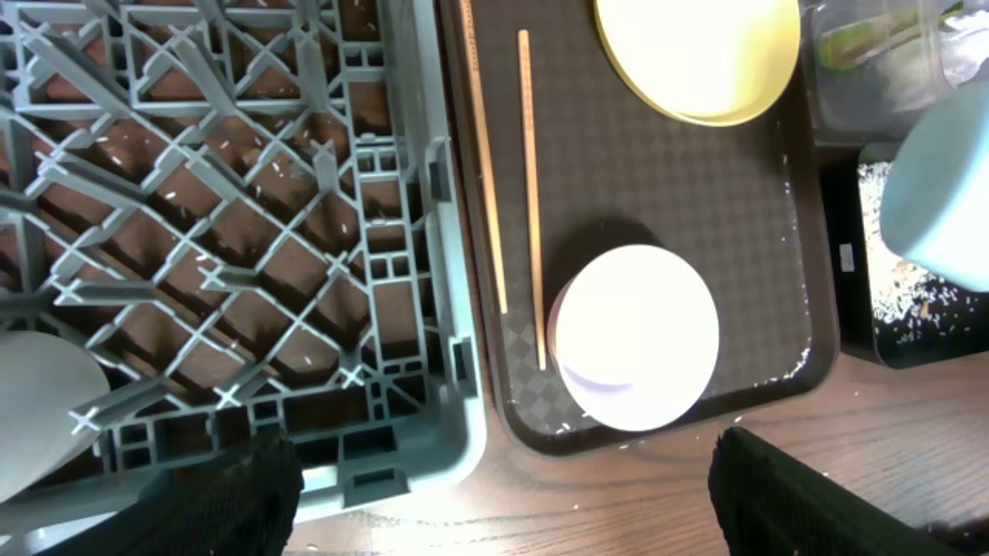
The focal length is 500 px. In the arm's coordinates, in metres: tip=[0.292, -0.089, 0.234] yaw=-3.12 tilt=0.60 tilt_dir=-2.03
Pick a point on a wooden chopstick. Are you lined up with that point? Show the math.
Wooden chopstick: pixel (496, 241)
Going straight down, the gripper lands at: (387, 356)
Gap right in the picture ≈ 0.072 m
Gap up in the picture ≈ 0.075 m
Picture right, in the arm's axes = (cos(yaw), sin(yaw)) = (cos(-3.12), sin(-3.12)) = (-1.000, -0.022)
Picture up, in the arm's axes = (-sin(yaw), cos(yaw)) = (0.022, -1.000)
Move = gap right × picture right + gap up × picture up = 0.072 × (-1.000, -0.022) + 0.075 × (0.022, -1.000) = (-0.070, -0.077) m
Target = tip + move = (0.292, -0.089) + (-0.070, -0.077) = (0.222, -0.166) m
Length of the move = √((-0.070)² + (-0.077)²) = 0.104 m
Lined up (within 0.02 m)? 0.104 ≥ 0.02, so no
